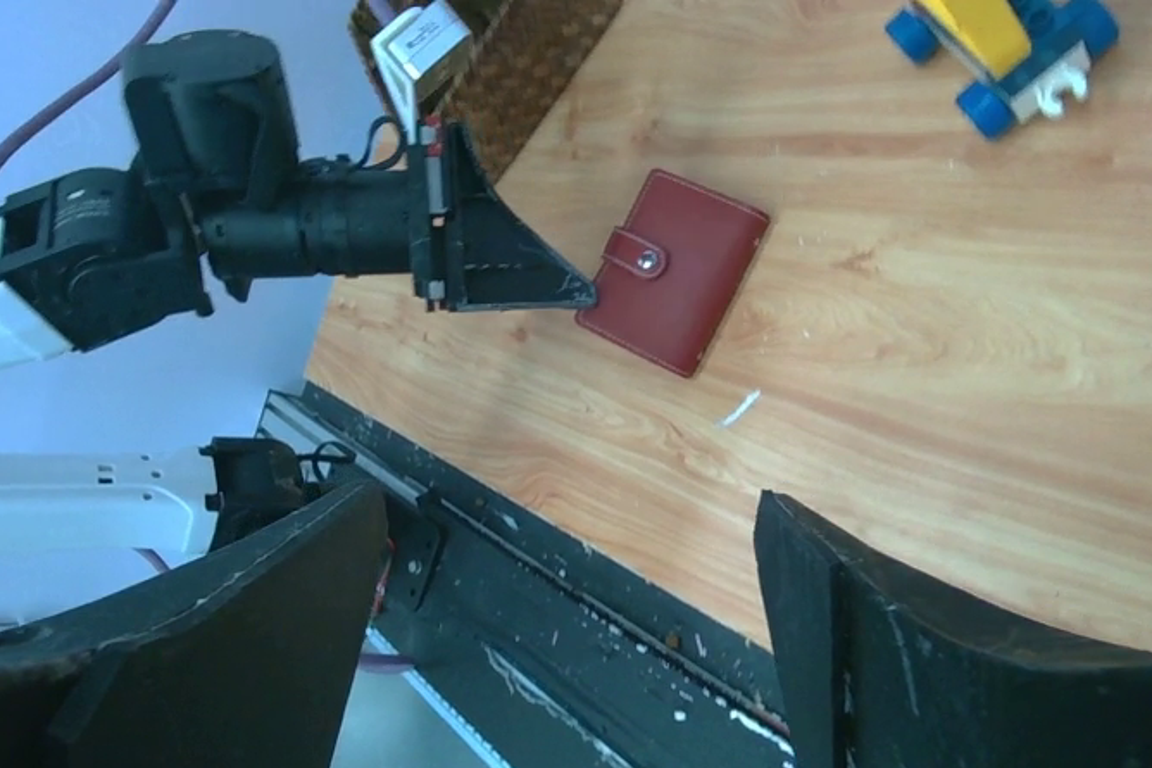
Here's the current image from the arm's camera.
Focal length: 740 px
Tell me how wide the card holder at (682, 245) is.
About 84 mm
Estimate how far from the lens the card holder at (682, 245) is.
About 424 mm
